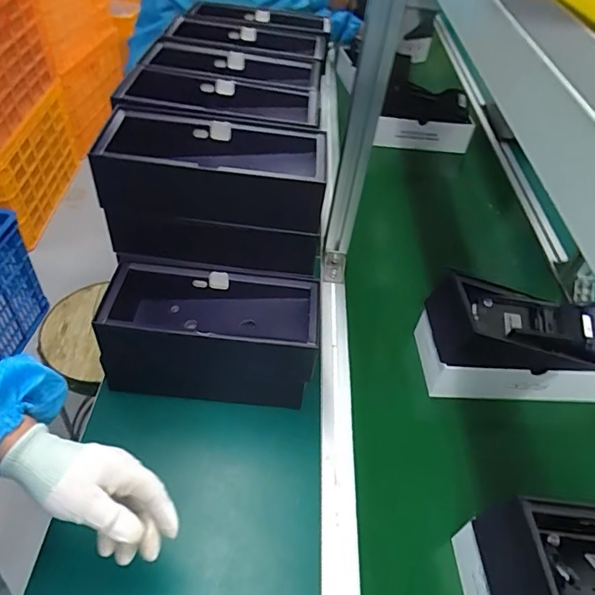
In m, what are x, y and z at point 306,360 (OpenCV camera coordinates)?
(0.010, 0.073, 0.552)

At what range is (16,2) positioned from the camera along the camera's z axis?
5.121ft

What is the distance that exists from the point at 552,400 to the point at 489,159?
0.618 m

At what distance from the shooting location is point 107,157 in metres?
0.505

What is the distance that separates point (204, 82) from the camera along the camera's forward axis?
0.664 m

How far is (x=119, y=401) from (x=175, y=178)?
0.293m

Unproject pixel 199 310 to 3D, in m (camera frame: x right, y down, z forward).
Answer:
(-0.130, 0.017, 0.629)

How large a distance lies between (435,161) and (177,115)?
0.768 metres

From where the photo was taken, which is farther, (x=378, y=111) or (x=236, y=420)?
(x=378, y=111)

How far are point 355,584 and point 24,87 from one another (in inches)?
72.15

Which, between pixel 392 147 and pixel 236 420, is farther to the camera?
pixel 392 147

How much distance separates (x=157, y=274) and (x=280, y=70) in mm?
384

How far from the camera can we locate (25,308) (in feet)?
4.923

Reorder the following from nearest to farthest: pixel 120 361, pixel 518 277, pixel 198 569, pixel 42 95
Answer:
pixel 198 569
pixel 120 361
pixel 518 277
pixel 42 95

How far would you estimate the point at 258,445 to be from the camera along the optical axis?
2.002ft

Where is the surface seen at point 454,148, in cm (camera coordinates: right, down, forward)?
(38.0, -36.1, 115.6)

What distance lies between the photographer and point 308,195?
0.526m

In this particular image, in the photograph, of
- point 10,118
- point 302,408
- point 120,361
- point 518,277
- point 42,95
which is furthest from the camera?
point 42,95

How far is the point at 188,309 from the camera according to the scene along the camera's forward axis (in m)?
0.630

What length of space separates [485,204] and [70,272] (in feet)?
6.019

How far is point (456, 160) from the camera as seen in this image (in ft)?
3.763

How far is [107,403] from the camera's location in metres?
0.602
